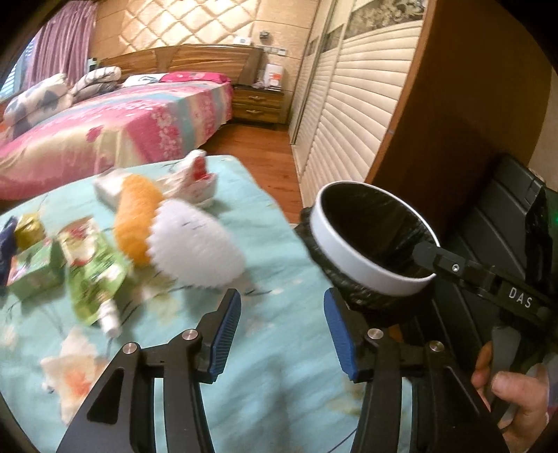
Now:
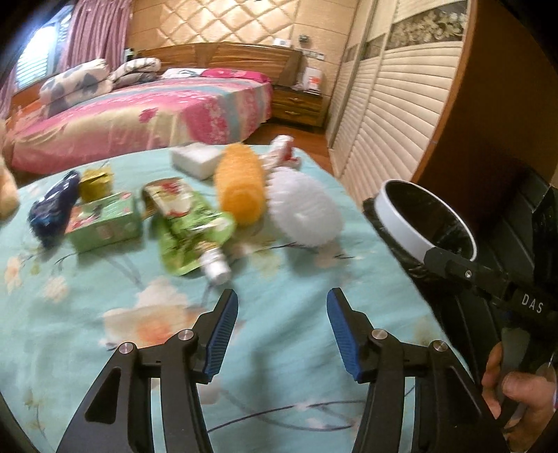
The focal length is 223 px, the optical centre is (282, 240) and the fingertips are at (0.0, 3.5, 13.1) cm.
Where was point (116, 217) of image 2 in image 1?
[39, 268]
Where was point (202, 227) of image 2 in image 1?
[98, 277]
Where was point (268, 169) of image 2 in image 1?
[168, 198]
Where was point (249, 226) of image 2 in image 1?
[148, 267]
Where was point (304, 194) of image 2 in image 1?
[183, 233]
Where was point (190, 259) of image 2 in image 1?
[94, 309]
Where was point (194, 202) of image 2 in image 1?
[98, 246]
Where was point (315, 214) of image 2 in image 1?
[202, 252]
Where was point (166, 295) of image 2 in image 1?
[80, 345]
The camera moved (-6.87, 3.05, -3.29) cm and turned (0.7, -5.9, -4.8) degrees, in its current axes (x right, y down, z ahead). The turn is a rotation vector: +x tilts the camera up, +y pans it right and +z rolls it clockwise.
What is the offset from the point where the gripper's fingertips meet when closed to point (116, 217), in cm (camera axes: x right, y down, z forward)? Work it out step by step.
Match in image 1: (39, 268)
Lens distortion: too large to triangulate
Depth by eye: about 16.4 cm
Right of the camera: about -15.4 cm
Down from the camera: about -2.1 cm
From the fingertips = (right, down, depth) - fingertips = (-15.4, -2.1, 16.4) - (0.0, 3.5, 13.1) = (-15.4, -5.6, 3.3) cm
Would closing now pinch that exact spot? no
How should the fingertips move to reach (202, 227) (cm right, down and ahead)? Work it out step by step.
Match in image 1: (98, 277)
Lens distortion: too large to triangulate
Depth by eye: about 17.4 cm
Right of the camera: about -6.5 cm
Down from the camera: about -1.1 cm
From the fingertips = (right, down, depth) - fingertips = (-6.5, -1.1, 17.4) - (0.0, 3.5, 13.1) = (-6.5, -4.6, 4.3) cm
Would closing now pinch that exact spot? no
